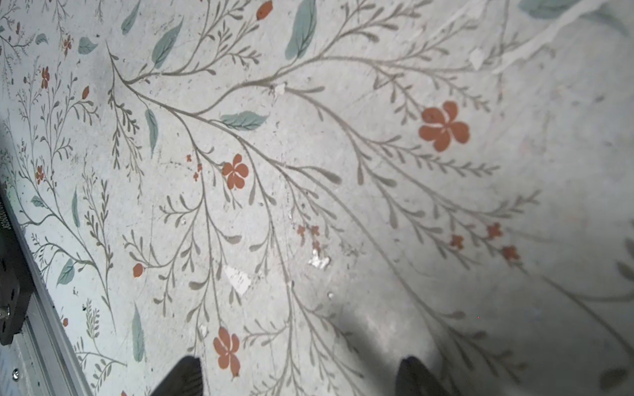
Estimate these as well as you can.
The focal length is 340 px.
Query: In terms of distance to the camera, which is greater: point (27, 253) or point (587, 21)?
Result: point (27, 253)
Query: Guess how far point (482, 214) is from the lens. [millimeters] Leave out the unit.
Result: 96
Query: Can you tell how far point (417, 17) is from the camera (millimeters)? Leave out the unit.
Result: 106
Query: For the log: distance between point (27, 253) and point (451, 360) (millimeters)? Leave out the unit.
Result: 345
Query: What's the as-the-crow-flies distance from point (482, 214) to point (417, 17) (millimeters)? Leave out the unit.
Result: 60
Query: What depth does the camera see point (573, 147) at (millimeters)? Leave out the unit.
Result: 86
